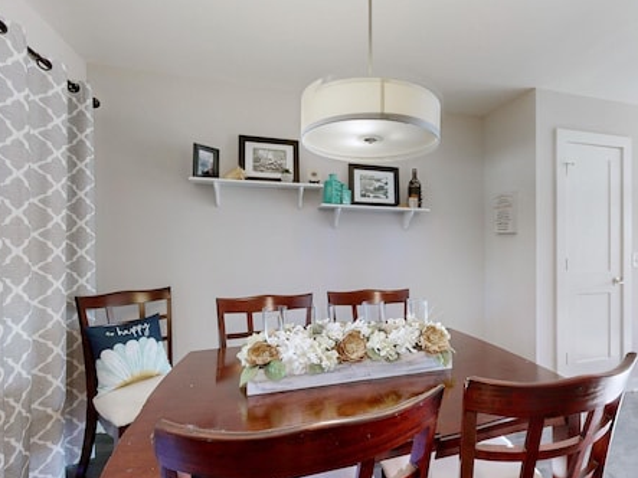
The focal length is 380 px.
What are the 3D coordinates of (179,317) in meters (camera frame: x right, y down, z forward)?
(-0.96, 0.56, 2.87)

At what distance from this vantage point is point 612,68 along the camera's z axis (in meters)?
2.31

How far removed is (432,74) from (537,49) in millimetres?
683

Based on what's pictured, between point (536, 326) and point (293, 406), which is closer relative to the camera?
point (293, 406)

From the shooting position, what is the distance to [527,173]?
9.02ft

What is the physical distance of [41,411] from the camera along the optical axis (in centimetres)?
204

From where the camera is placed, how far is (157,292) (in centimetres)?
253

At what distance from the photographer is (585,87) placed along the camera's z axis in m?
2.60

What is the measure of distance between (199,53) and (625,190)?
11.0 feet

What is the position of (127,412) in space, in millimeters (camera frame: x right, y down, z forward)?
(-855, 796, 1885)

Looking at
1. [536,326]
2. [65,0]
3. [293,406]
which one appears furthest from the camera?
[536,326]

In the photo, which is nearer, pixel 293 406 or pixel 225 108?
pixel 293 406

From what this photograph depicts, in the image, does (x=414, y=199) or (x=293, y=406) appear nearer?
(x=293, y=406)

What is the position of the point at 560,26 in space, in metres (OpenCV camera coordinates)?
(1.33, -1.17, 1.93)

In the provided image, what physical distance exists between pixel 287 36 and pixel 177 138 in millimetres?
1106

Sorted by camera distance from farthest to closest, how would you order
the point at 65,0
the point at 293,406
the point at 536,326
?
the point at 536,326
the point at 65,0
the point at 293,406

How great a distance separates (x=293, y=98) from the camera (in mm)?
3029

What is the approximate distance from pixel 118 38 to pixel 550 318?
3429mm

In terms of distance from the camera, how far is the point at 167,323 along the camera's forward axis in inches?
99.9

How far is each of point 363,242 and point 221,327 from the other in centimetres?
145

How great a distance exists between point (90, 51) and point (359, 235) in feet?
6.98

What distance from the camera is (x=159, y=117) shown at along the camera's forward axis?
285 centimetres

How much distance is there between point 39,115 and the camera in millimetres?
2074
